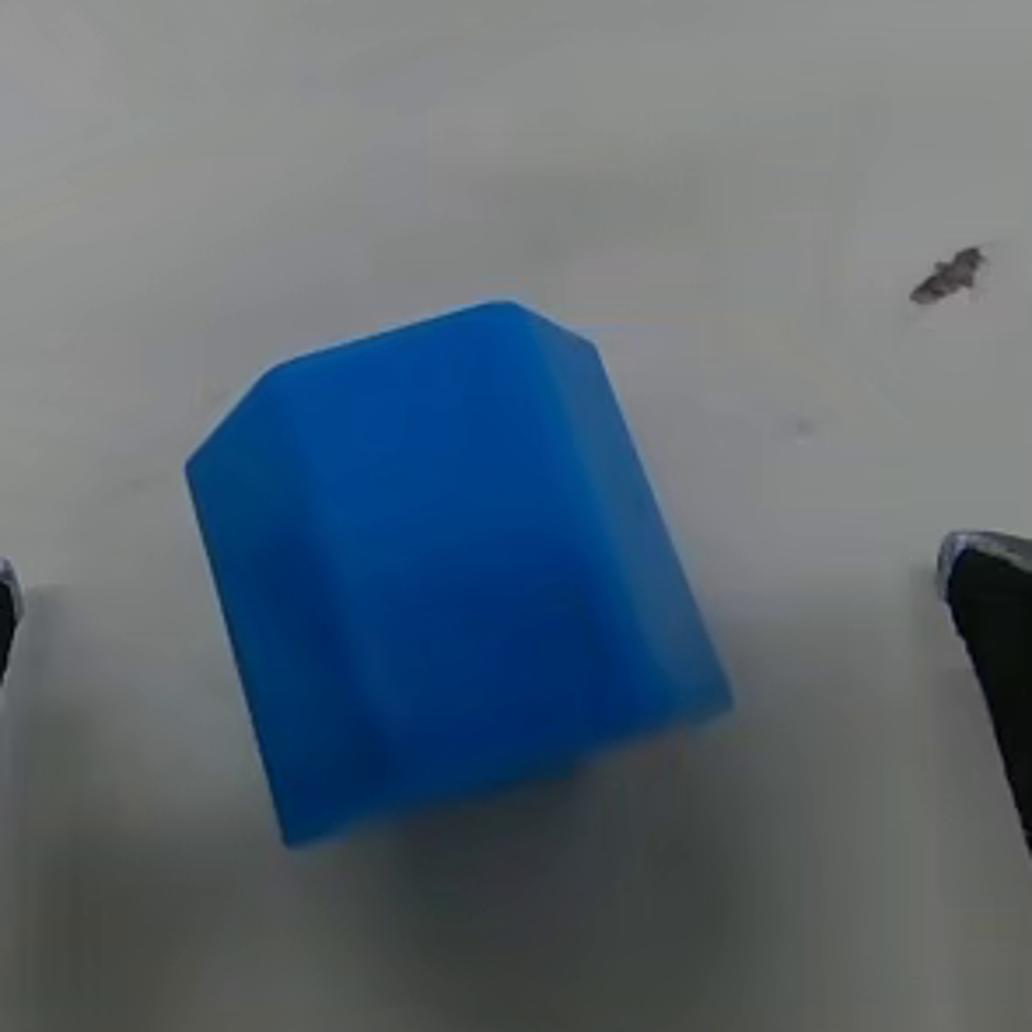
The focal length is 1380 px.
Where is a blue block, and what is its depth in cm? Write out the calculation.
Pixel: (453, 561)
Edge pixels: (380, 332), (512, 786)
Apparent span = √((512 − 380)² + (786 − 332)²) = 473 px
Real span ≈ 3.1 cm
Distance = focal length × real span / apparent span = 1380 × 3.1 / 473 = 9.0 cm
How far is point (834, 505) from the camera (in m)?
0.108
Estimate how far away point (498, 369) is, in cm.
8.9
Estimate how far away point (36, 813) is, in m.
0.103
